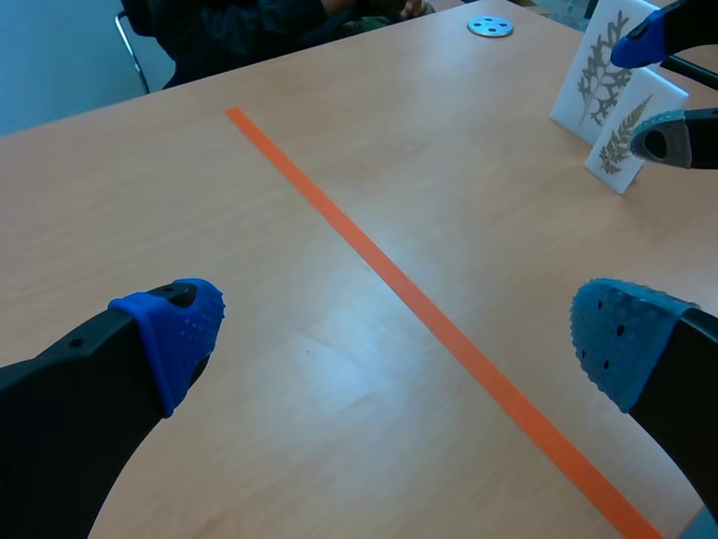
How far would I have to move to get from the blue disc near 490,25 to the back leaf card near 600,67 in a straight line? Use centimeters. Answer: 28 cm
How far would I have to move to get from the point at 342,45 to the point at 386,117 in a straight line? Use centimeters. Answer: 19 cm
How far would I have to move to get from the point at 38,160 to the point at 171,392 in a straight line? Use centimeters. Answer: 51 cm
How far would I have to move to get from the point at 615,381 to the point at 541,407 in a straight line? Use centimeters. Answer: 24 cm
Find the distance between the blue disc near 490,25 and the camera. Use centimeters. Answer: 69 cm
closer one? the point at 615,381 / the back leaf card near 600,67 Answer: The point at 615,381
